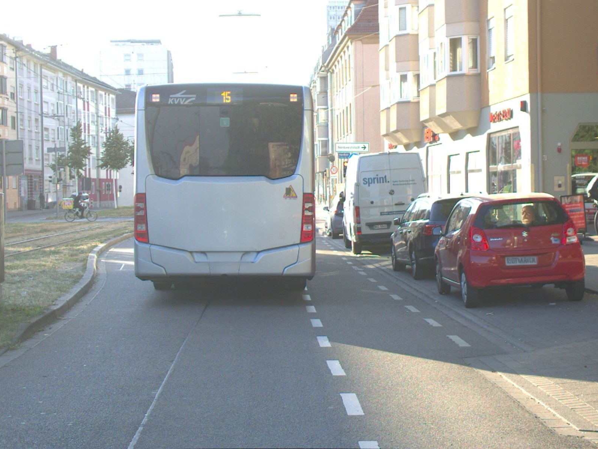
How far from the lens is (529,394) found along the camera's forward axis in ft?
32.8

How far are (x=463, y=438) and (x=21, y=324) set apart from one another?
7004mm

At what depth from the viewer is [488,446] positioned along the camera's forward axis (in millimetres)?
7889

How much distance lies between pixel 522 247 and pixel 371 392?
7023 millimetres

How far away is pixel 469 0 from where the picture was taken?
40.9 metres

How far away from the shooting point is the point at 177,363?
38.3ft

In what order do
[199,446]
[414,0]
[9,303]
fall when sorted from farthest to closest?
[414,0], [9,303], [199,446]

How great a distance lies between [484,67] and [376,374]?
31052mm

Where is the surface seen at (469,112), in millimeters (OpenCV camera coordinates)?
(5468, -3579, 41243)

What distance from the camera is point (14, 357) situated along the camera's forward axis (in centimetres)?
1189

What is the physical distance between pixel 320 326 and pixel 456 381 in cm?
458

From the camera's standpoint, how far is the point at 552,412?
9179mm

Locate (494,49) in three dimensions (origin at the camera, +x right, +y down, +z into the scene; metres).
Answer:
(6.14, -5.43, 40.31)

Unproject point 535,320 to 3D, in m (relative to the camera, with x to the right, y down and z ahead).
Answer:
(2.79, 1.12, 15.13)

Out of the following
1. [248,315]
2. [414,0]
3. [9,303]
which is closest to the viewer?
[9,303]

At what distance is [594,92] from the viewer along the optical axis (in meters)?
34.4

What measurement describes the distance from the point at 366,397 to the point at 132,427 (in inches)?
81.5

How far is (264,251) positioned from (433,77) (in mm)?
30580

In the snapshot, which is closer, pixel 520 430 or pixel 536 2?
pixel 520 430

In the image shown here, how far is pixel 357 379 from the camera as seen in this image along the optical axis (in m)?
10.8

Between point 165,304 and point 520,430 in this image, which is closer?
point 520,430

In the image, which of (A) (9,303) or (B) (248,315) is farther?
(B) (248,315)

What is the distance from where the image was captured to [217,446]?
780 cm
